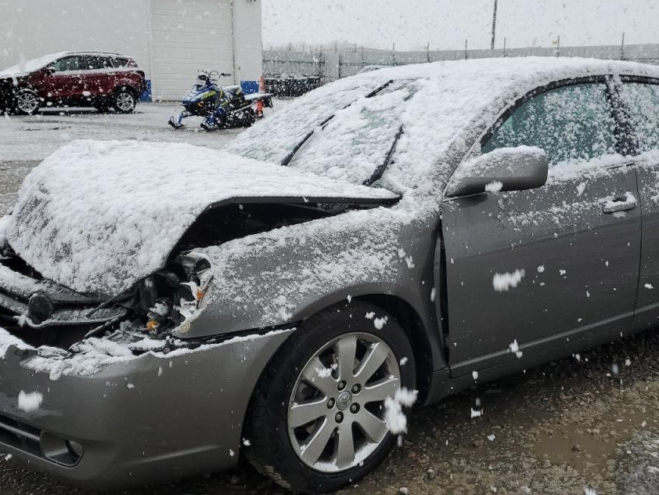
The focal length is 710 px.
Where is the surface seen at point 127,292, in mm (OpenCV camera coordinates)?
(-626, 141, 2268)

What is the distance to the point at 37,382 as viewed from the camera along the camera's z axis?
2.14 metres

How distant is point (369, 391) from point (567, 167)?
1346mm

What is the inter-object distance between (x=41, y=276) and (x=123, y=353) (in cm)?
71

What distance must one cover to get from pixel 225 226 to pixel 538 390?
1.74m

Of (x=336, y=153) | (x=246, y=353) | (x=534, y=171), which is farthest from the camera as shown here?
(x=336, y=153)

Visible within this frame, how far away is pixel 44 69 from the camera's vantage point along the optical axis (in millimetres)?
19050

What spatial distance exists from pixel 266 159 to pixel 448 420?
1.46 m

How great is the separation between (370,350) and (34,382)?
106cm

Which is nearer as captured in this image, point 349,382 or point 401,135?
point 349,382

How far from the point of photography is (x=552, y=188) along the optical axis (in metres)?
2.93

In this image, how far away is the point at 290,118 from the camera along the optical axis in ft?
12.3

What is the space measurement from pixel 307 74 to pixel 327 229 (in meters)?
38.4

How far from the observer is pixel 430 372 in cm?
266

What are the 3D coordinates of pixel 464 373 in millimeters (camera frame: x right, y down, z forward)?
(528, 492, 2742)

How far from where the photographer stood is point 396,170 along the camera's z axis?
280 cm

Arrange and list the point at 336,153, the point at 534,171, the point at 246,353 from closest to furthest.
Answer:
the point at 246,353
the point at 534,171
the point at 336,153

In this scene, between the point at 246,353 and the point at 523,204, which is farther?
the point at 523,204

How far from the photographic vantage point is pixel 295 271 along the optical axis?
2.32 metres

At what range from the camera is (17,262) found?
2.91 metres

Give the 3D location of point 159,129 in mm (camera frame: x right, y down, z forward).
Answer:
(-3646, -2532, 15764)

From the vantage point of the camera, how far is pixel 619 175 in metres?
3.16
